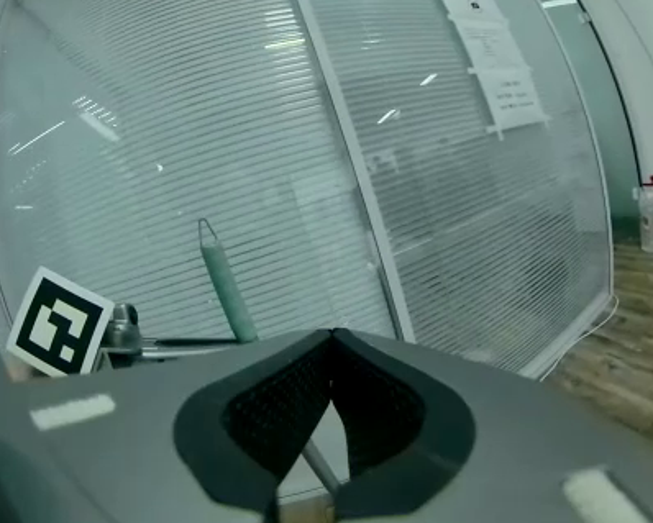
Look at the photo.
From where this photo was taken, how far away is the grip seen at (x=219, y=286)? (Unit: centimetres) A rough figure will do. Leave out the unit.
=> 23
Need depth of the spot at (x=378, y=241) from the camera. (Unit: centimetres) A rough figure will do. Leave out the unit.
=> 64
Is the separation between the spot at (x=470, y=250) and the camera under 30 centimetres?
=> no
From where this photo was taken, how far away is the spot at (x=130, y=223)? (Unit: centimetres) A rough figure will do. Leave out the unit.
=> 54
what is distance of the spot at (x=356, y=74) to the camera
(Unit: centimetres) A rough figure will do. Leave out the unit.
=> 56
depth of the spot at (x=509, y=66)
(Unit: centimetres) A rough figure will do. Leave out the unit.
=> 61
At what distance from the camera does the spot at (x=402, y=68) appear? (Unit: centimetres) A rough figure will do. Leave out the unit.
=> 58
